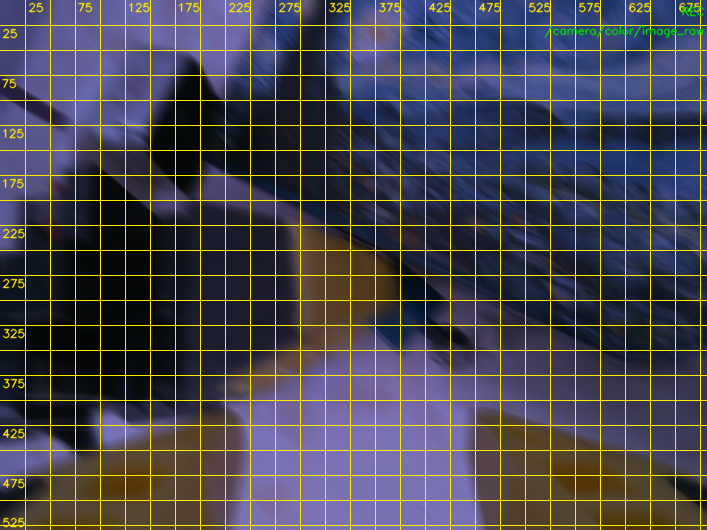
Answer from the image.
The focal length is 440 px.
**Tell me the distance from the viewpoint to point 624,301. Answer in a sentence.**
The estimated depth of point 624,301 from the camera is 3.4 inches.

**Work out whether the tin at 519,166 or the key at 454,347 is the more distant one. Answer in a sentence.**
Between the tin at 519,166 and the key at 454,347, the more distant from the lens is the key.

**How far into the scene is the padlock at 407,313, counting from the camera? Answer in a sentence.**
In camera coordinates, the padlock at 407,313 has a depth of 5.6 inches.

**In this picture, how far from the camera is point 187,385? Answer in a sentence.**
The z-distance from the camera to point 187,385 is 4.5 inches.

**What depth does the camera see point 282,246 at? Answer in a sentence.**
Point 282,246 appears at a camera distance of 4.9 inches.

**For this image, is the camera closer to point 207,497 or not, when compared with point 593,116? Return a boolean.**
true

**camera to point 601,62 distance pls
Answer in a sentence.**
In this image, the depth of point 601,62 is roughly 3.9 inches.

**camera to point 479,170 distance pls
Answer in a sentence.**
The camera sees point 479,170 at a depth of 4.3 inches.

